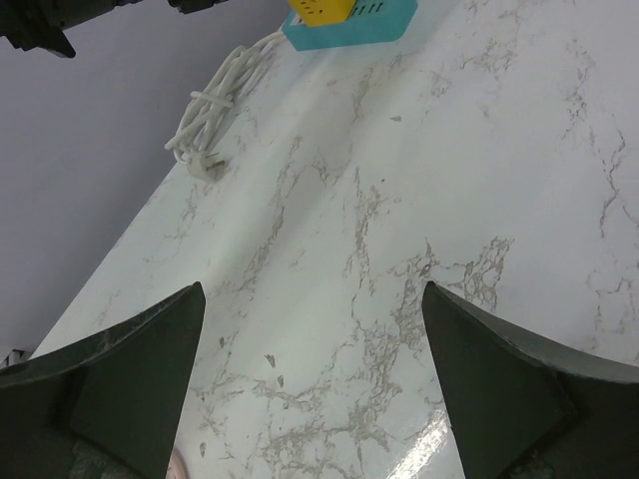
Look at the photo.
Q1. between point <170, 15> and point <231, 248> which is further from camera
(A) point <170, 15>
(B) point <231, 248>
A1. (A) point <170, 15>

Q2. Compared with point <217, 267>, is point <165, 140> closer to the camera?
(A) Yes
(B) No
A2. (B) No

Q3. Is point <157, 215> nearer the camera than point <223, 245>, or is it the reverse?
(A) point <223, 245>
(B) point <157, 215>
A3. (A) point <223, 245>

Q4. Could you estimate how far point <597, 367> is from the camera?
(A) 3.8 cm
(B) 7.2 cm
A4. (B) 7.2 cm

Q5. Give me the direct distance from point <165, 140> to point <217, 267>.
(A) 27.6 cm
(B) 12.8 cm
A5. (A) 27.6 cm

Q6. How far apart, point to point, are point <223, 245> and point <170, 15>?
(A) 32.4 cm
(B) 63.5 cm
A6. (A) 32.4 cm

